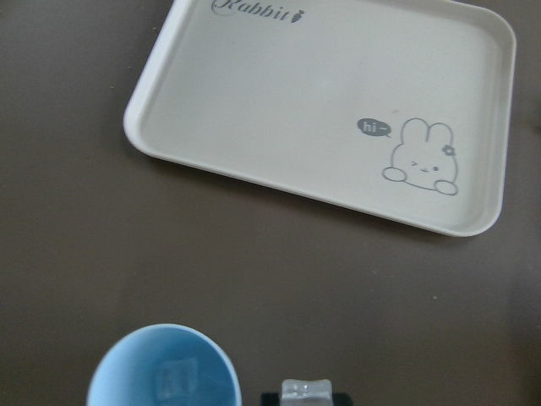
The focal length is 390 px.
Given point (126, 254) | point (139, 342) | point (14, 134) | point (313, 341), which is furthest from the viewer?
point (14, 134)

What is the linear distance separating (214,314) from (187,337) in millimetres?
63

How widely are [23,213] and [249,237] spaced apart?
0.183 metres

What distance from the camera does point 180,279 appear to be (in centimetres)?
29.4

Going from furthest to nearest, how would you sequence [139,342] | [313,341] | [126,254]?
1. [126,254]
2. [313,341]
3. [139,342]

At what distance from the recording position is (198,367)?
26.6 cm

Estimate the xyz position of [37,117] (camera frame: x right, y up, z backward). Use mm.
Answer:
(-204, 73, -339)

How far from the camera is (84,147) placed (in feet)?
1.082

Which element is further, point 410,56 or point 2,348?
point 410,56

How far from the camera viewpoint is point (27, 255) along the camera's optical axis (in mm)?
302

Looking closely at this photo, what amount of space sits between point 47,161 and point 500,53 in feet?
1.325

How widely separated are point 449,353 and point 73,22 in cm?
43.0

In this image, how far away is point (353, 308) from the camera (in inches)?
11.27

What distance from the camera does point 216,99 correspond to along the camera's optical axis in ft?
1.122

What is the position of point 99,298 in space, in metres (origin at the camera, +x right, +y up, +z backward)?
(-0.128, -0.072, -0.291)

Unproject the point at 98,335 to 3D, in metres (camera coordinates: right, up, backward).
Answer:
(-0.125, -0.097, -0.283)

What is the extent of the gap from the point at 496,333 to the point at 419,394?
7.1 cm

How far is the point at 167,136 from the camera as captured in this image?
33.1cm

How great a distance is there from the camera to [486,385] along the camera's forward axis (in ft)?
0.882

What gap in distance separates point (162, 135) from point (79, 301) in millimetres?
145

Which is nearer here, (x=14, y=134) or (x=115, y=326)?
(x=115, y=326)

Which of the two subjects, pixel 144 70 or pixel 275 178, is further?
pixel 144 70

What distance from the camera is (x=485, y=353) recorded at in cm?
27.5
